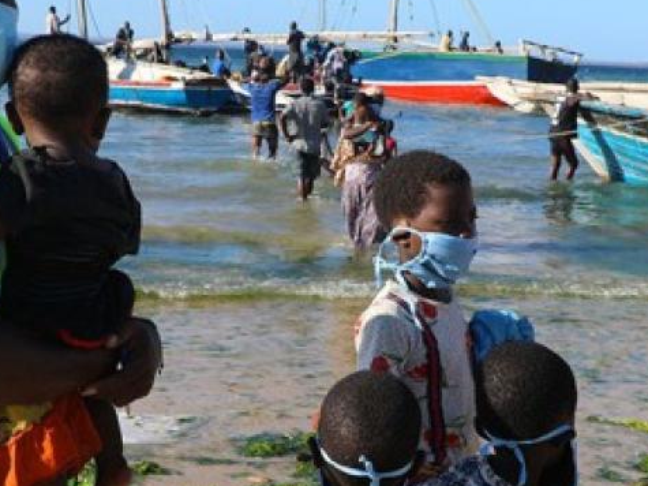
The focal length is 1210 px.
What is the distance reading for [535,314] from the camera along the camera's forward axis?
10.3 metres

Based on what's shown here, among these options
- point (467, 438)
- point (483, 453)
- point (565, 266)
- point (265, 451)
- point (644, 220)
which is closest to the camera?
point (483, 453)

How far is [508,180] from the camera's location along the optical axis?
2305cm

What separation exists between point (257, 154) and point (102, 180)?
22.6 metres

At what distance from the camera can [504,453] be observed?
8.29 feet

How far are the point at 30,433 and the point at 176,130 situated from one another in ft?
99.8

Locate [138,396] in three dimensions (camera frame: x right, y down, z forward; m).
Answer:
(-0.34, 0.28, 2.23)

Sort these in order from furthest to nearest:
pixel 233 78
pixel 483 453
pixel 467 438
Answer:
pixel 233 78
pixel 467 438
pixel 483 453

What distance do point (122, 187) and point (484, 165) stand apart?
24091 millimetres

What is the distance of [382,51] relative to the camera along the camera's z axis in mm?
48410

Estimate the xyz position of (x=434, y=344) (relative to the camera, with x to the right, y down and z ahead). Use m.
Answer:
(0.28, 0.26, 3.05)

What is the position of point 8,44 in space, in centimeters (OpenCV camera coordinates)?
(-54, -34, 215)

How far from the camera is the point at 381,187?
133 inches

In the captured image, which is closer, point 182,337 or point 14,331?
point 14,331

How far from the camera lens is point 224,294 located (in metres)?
11.2

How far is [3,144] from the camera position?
7.24ft

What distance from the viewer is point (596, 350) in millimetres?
8861

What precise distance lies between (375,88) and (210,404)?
3836cm

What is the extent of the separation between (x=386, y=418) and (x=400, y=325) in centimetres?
64

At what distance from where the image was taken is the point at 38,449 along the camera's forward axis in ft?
6.67

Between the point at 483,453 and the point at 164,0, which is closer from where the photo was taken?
the point at 483,453

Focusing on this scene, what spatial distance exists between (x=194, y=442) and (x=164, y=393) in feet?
3.54

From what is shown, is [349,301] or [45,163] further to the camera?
[349,301]
